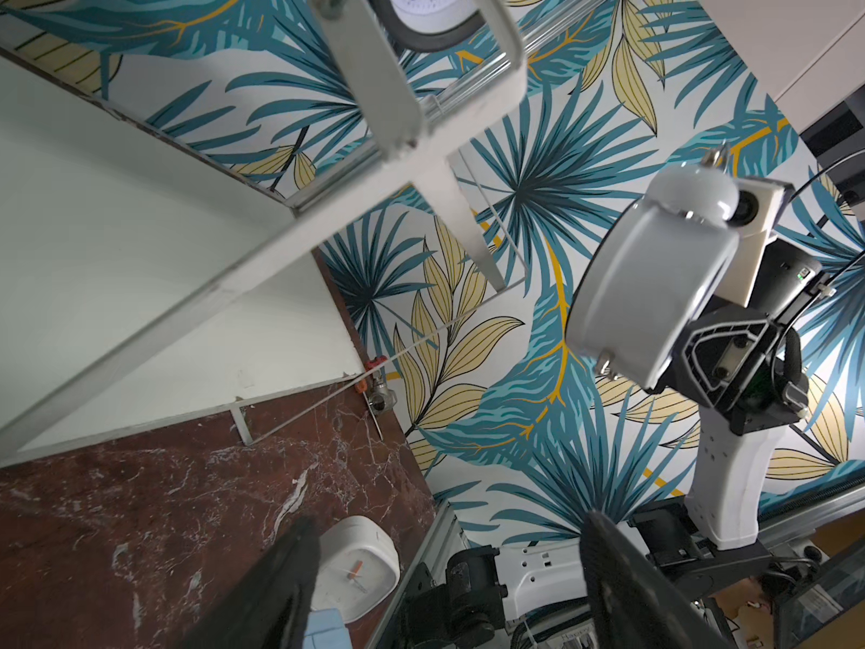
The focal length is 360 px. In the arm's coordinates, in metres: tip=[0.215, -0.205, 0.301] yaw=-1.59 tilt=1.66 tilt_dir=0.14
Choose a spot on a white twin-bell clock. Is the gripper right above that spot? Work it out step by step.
White twin-bell clock: pixel (650, 281)
Spot straight below the gripper: below the image
Offset right in the image ≈ 0.009 m
Offset up in the image ≈ 0.088 m
Image right, in the arm's axes = (cos(yaw), sin(yaw)) = (cos(-1.59), sin(-1.59)) = (-0.019, -1.000)
Image up, in the arm's axes = (-sin(yaw), cos(yaw)) = (1.000, -0.019)
Move = offset right × image right + offset up × image up = 0.009 × (-0.019, -1.000) + 0.088 × (1.000, -0.019) = (0.088, -0.011) m
Goal = tip + move = (0.215, -0.205) + (0.088, -0.011) = (0.303, -0.216) m
Distance to move = √(0.088² + (-0.011)²) = 0.089 m
Lined up (within 0.02 m)? 0.089 ≥ 0.02, so no
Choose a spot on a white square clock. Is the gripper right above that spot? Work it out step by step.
White square clock: pixel (363, 567)
Spot straight below the gripper: below the image
Offset right in the image ≈ 0.182 m
Offset up in the image ≈ 0.227 m
Image right, in the arm's axes = (cos(yaw), sin(yaw)) = (cos(-1.59), sin(-1.59)) = (-0.019, -1.000)
Image up, in the arm's axes = (-sin(yaw), cos(yaw)) = (1.000, -0.019)
Move = offset right × image right + offset up × image up = 0.182 × (-0.019, -1.000) + 0.227 × (1.000, -0.019) = (0.224, -0.186) m
Goal = tip + move = (0.215, -0.205) + (0.224, -0.186) = (0.439, -0.391) m
Distance to move = √(0.224² + (-0.186)²) = 0.291 m
Lined up (within 0.02 m)? 0.291 ≥ 0.02, so no
